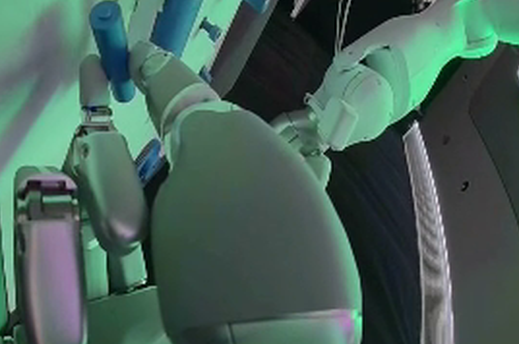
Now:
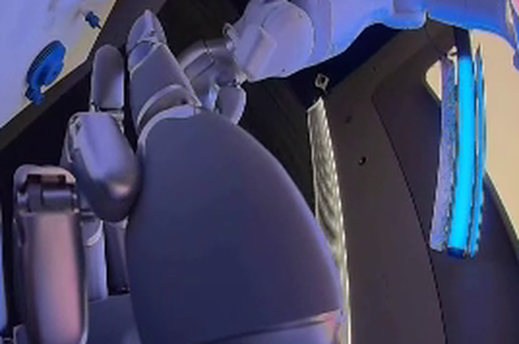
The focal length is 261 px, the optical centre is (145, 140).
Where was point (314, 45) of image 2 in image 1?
[395, 107]
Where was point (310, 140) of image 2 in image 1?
[409, 170]
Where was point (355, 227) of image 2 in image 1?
[460, 261]
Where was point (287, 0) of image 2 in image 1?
[364, 65]
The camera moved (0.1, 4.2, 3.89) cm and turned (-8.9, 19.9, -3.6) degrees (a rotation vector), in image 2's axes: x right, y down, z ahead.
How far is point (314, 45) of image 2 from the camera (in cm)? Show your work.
In image 1: (395, 107)
Lens distortion: too large to triangulate
Estimated depth ≈ 31.7 cm
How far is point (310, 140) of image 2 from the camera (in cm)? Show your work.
In image 1: (409, 170)
Lens distortion: too large to triangulate
Estimated depth ≈ 252.5 cm
